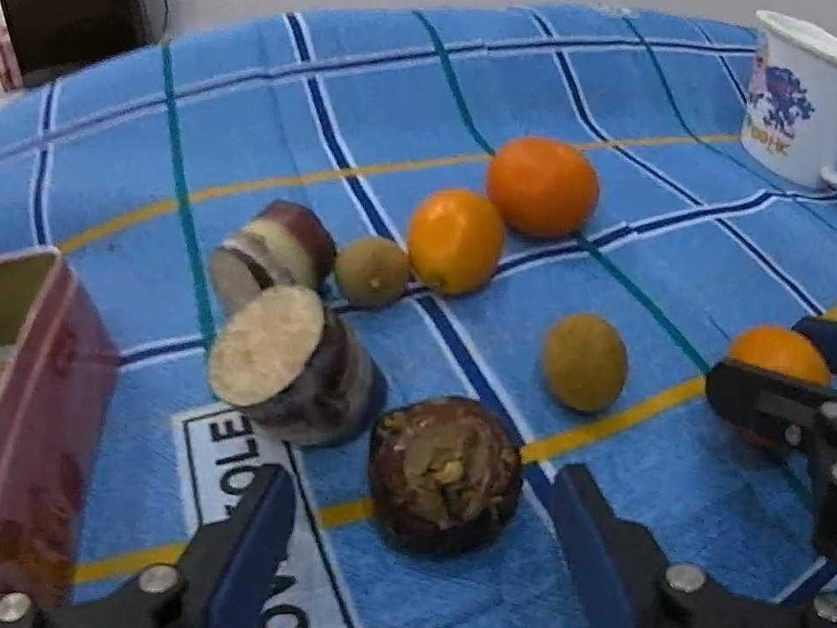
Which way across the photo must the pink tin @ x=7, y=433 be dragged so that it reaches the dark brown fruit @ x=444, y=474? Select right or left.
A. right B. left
A. right
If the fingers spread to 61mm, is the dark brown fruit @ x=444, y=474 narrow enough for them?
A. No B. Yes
B. Yes
